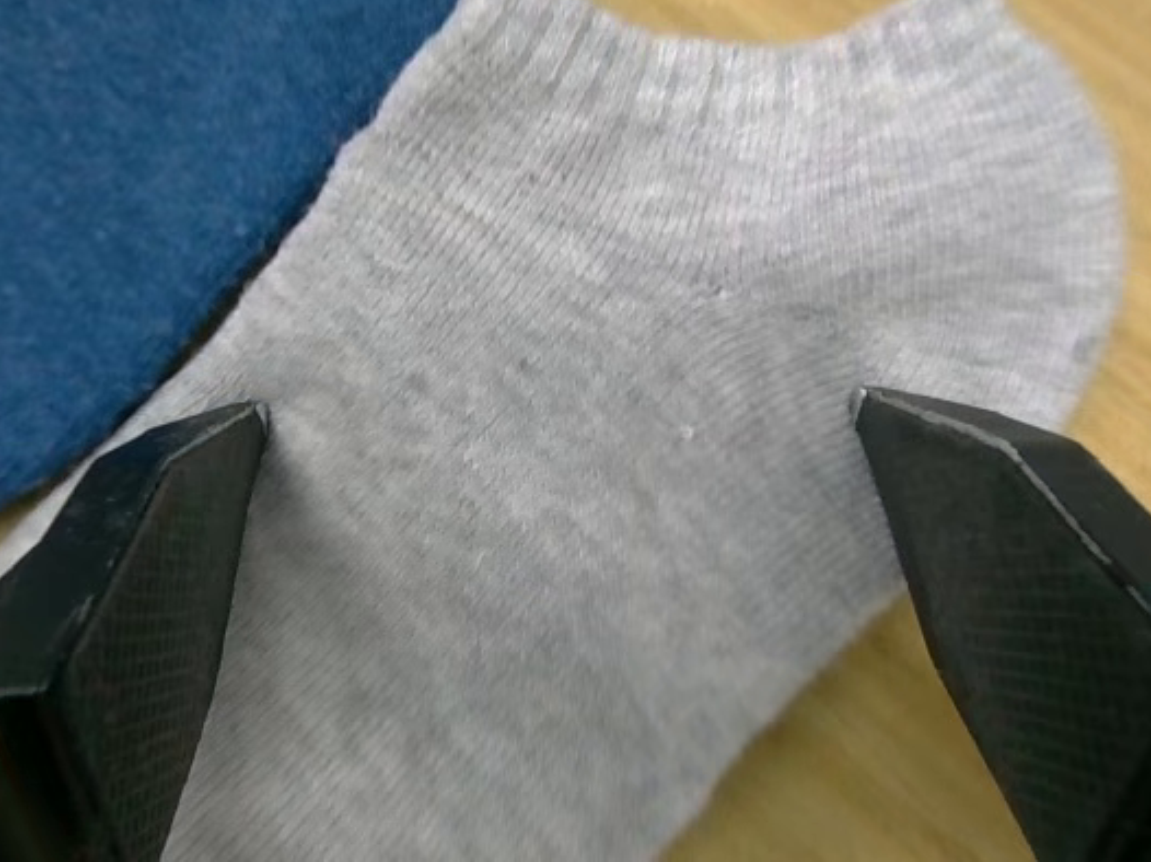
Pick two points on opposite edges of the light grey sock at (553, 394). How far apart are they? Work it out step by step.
True size ≈ 8.4 cm
Edges: (328, 183), (831, 654)
Apparent size = √((831 - 328)² + (654 - 183)²) = 689 px
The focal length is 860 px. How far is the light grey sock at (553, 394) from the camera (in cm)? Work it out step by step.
Distance from the camera = focal length × true size / apparent size = 860 × 8.4 / 689 = 10.5 cm
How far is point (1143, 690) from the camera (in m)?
0.06
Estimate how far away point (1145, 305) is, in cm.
11.9
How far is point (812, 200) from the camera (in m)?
0.11
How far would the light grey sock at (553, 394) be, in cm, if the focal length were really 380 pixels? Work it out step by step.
Distance from the camera = focal length × true size / apparent size = 380 × 8.4 / 689 = 4.6 cm
